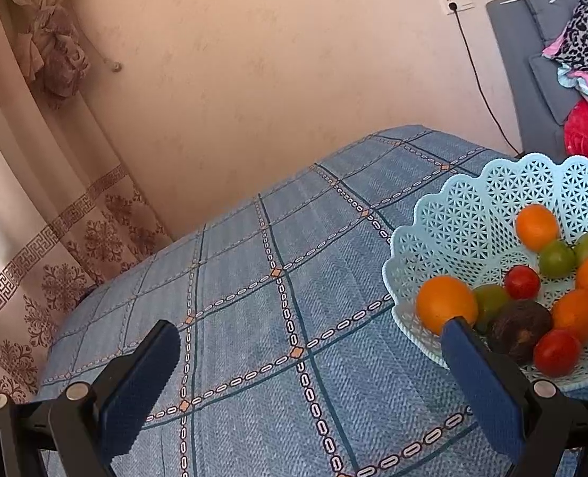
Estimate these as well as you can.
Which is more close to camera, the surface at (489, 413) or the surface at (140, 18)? surface at (489, 413)
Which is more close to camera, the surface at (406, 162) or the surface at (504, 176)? surface at (504, 176)
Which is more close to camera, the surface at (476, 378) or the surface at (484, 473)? surface at (476, 378)
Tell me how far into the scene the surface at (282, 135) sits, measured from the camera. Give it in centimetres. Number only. 119.8
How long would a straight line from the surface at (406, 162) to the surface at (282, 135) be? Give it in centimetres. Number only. 84.0
